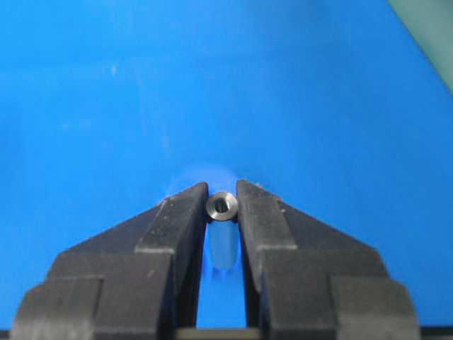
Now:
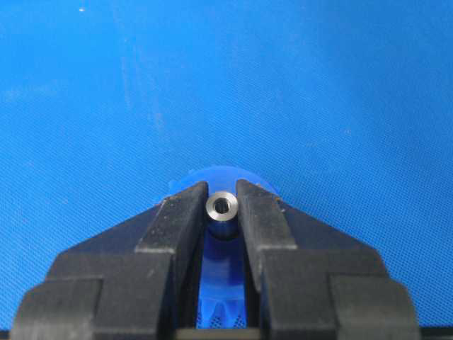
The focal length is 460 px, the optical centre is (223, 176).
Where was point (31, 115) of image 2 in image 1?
[78, 143]
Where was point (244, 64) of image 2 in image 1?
[225, 112]
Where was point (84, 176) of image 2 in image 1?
[114, 183]
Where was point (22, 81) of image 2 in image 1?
[72, 121]
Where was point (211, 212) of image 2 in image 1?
moved
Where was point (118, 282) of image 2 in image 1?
on the gripper
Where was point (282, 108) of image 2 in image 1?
[251, 141]
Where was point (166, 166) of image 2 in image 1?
[170, 177]
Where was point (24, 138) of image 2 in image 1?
[74, 158]
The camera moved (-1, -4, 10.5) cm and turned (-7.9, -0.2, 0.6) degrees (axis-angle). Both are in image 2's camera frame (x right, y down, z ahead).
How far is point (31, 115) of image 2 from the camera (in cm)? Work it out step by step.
Match in image 1: (78, 143)
Lens distortion: small
Corrected for the turn = (78, 143) rotated by (7.9, 0.2, -0.6) degrees = (76, 80)
Shift in x = 76 − 31 = 45 px
Pixels from centre = 76 − 223 = -147 px
Depth = (focal length × move right − pixels from centre × move ahead) / shift = (460 × (-1) − (-147) × 10.5) / 45 = (-460 − (-1543.5)) / 45 = 1083.5 / 45 = 24.1 cm
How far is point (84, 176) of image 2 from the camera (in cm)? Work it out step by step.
Match in image 1: (114, 183)
Lens distortion: small
Corrected for the turn = (114, 183) rotated by (7.9, 0.2, -0.6) degrees = (115, 120)
Shift in y = 120 − 176 = -56 px
Pixels from centre = 120 − 176 = -56 px
Depth = (focal length × move down − pixels from centre × move ahead) / shift = (460 × (-4) − (-56) × 10.5) / (-56) = (-1840 − (-588)) / (-56) = -1252 / (-56) = 22.4 cm
